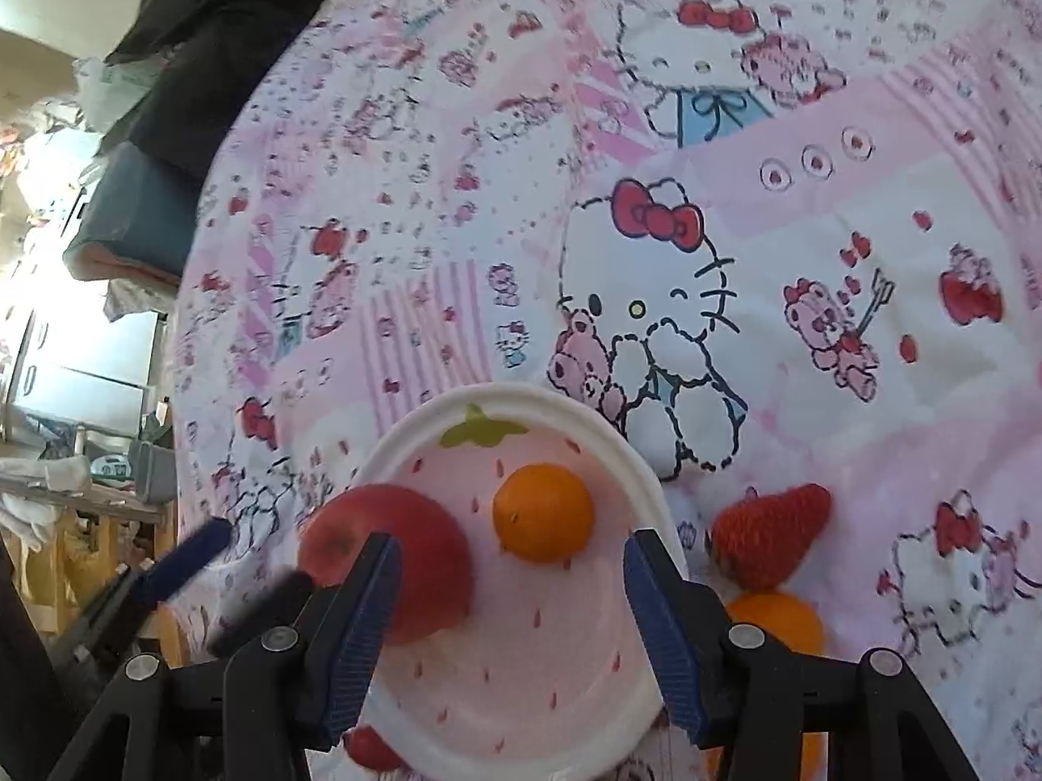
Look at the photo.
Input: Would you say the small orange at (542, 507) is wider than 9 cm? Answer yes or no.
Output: No
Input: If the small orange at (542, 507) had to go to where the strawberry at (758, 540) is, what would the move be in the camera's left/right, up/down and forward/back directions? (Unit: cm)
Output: right 6.9, then down 0.4, then back 5.1
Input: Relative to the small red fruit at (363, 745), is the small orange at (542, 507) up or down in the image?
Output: up
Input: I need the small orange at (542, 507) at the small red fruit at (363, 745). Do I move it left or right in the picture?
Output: left
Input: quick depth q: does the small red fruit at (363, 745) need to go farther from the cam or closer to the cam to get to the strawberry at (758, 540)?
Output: closer
